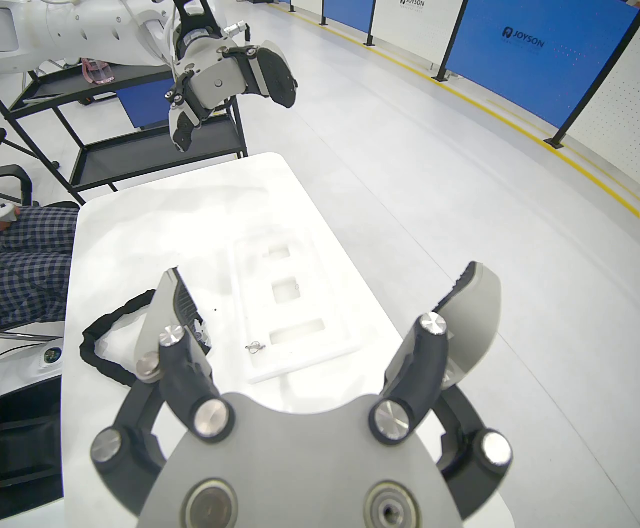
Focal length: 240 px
Q1. Which sits closer to the camera, the point at (517, 441) or the point at (289, 194), in this frame?
A1. The point at (289, 194).

Q2. How far from the camera would you say the point at (336, 158) is? No need to be exact.
A2. It's about 1.8 meters away.

Q3. Of the point at (421, 394) and the point at (312, 76), which has the smaller depth?
A3. I'd say the point at (421, 394).

Q4. Of the point at (385, 192) and the point at (363, 19), which one is farther from the camera?
A4. the point at (363, 19)

Q5. Straight-line distance, the point at (421, 394) to the point at (289, 194)? No need to be exact.
A5. approx 0.6 meters

